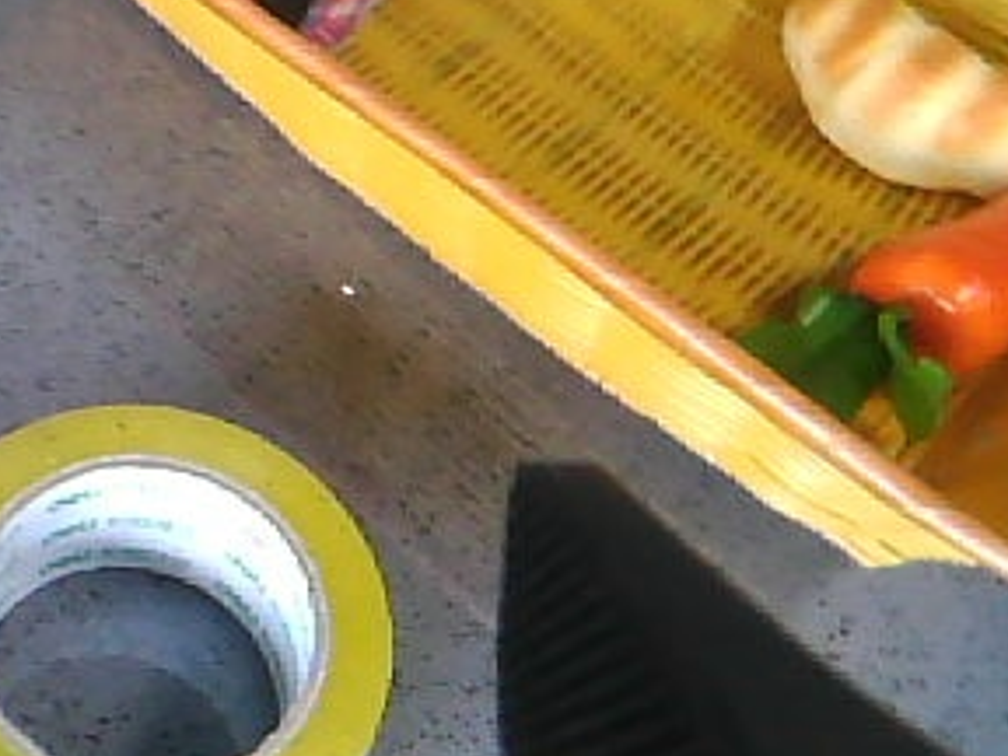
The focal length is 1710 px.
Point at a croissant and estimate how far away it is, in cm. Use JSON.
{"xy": [908, 99], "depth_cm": 56.0}
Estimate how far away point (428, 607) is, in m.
0.441
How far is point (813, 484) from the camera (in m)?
0.432
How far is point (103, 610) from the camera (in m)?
0.432
